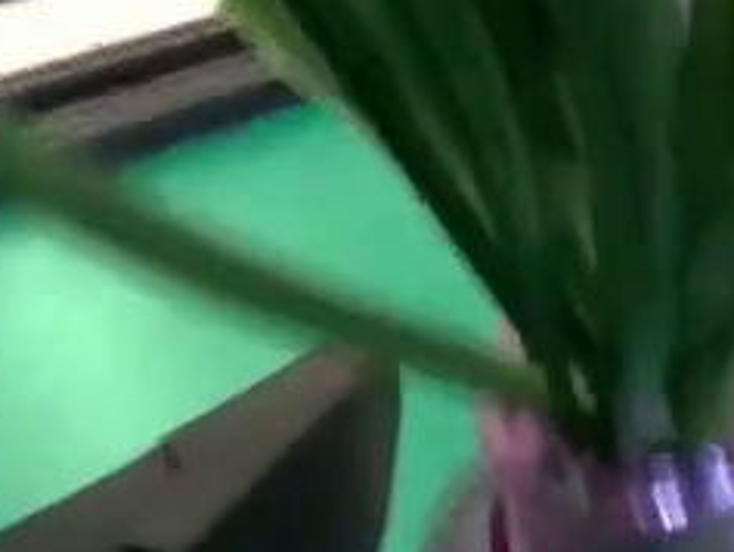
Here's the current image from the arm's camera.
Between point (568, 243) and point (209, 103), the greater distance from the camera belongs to point (209, 103).
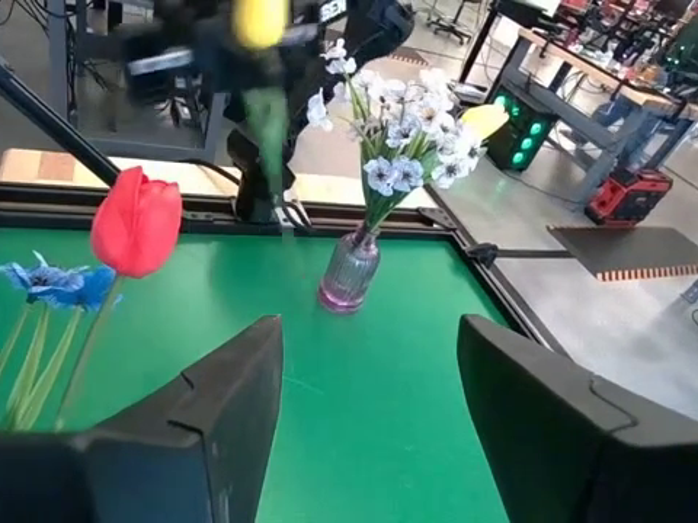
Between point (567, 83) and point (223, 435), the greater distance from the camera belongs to point (567, 83).
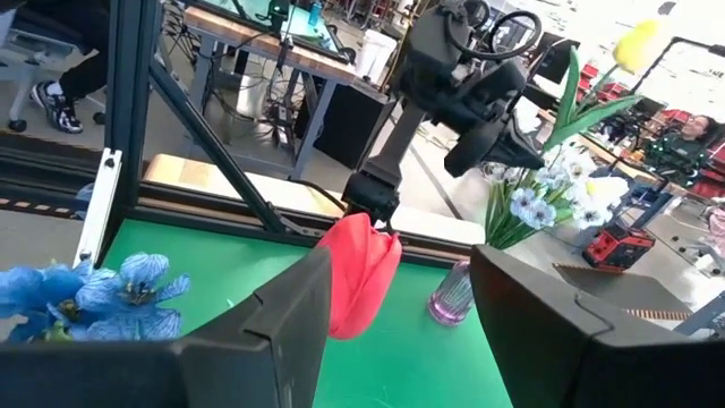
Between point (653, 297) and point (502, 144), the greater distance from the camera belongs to point (653, 297).
